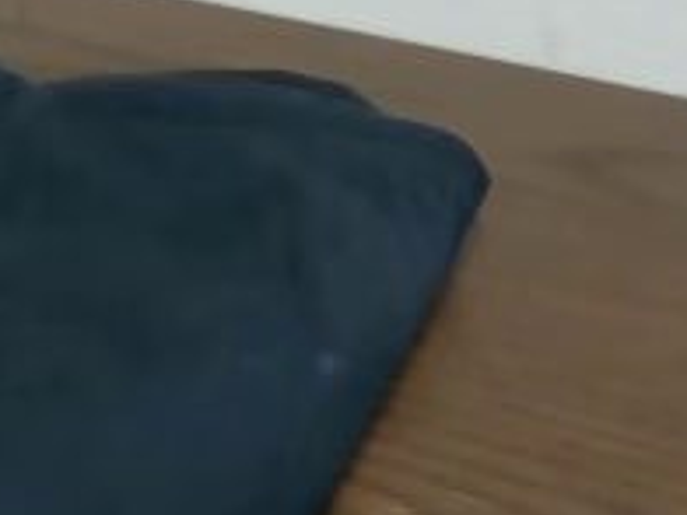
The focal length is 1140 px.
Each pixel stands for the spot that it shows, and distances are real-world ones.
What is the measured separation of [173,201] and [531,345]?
5.29 inches

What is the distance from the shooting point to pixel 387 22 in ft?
2.071

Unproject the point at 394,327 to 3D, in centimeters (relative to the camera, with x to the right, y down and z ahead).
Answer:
(1.7, 2.1, 35.4)

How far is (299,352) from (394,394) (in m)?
0.064

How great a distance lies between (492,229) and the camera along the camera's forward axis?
468 millimetres

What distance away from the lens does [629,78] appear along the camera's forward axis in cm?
60.4

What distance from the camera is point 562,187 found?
0.502 meters

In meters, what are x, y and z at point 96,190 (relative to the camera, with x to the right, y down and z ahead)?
(-0.082, -0.023, 0.394)

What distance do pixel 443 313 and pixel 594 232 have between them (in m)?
0.094

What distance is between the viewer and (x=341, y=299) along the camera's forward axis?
1.130ft

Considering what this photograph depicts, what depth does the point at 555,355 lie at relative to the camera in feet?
1.314

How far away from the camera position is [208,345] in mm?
320

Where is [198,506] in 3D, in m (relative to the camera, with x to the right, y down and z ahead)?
(-0.034, 0.060, 0.280)

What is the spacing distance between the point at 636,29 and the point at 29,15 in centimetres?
32.0

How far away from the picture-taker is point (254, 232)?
366 mm

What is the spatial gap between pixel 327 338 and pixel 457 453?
0.061m

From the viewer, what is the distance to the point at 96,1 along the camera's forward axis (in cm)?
63.7
